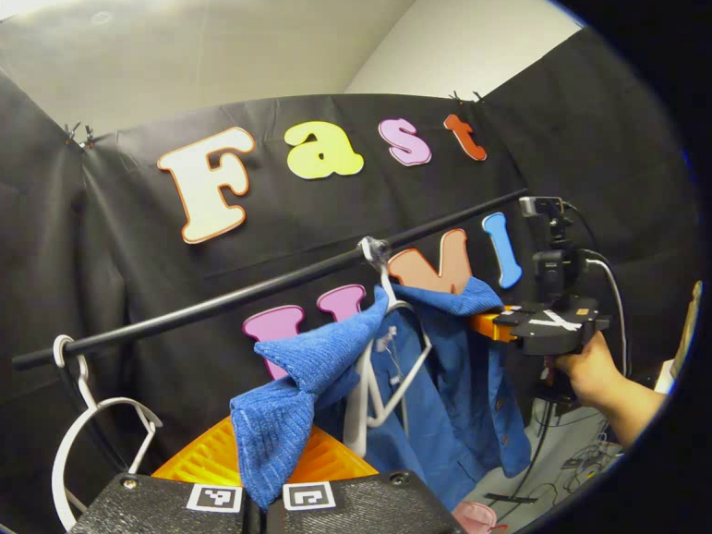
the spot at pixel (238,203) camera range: 25.7 inches
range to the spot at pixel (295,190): 28.3 inches
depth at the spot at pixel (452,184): 37.9 inches
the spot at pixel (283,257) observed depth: 26.5 inches
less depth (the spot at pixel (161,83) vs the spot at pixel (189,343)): The spot at pixel (189,343)
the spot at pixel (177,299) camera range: 22.0 inches
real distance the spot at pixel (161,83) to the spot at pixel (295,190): 50.0 inches
